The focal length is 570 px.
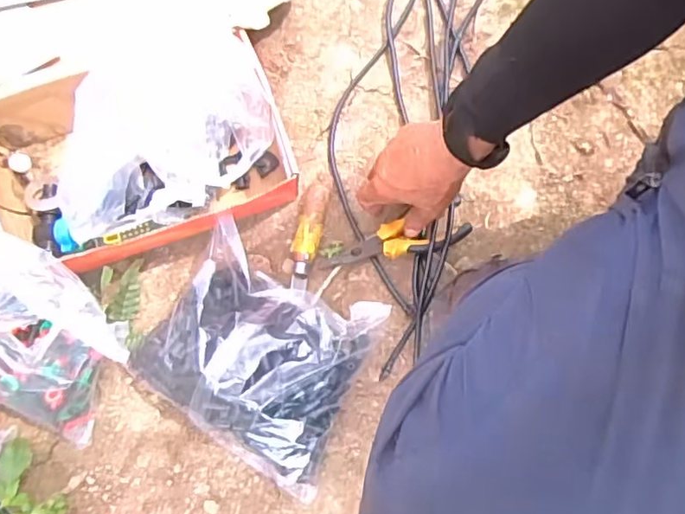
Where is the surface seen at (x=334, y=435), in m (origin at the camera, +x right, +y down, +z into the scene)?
(-0.008, 0.172, 0.548)

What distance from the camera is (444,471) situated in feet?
0.649

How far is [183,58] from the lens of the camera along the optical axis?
2.156 feet

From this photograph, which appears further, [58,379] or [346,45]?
[346,45]

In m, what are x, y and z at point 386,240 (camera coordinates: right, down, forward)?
(0.045, -0.017, 0.593)

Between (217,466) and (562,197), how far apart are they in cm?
45.1

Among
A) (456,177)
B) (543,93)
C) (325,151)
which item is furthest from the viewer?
(325,151)

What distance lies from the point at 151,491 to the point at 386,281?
303 mm

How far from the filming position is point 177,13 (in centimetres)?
67.9

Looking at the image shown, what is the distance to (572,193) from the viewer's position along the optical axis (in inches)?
24.39

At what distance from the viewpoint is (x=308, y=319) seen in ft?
1.754

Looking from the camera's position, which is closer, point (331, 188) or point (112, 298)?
point (112, 298)

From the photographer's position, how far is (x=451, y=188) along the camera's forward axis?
0.506 m

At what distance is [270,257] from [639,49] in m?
0.382

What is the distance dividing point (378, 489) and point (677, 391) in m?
0.113

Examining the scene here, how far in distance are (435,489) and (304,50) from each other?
59.6cm

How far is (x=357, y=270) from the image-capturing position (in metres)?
0.606

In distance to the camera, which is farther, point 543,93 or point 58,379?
point 58,379

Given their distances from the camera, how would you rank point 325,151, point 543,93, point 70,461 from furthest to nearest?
point 325,151 > point 70,461 > point 543,93

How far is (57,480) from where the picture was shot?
1.791 feet

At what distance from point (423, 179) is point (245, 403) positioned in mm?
246

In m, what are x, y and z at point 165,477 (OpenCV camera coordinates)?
(-0.167, 0.208, 0.541)

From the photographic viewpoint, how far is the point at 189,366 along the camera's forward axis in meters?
0.495
